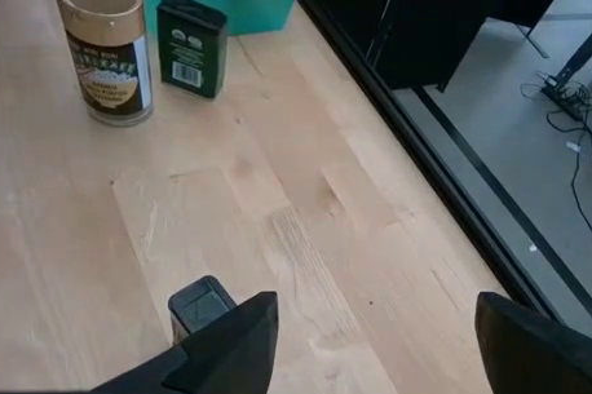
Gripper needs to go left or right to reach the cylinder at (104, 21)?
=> left
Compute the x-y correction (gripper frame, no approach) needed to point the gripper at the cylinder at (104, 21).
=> left 7 inches / up 4 inches
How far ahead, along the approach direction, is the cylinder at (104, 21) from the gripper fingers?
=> 9 inches
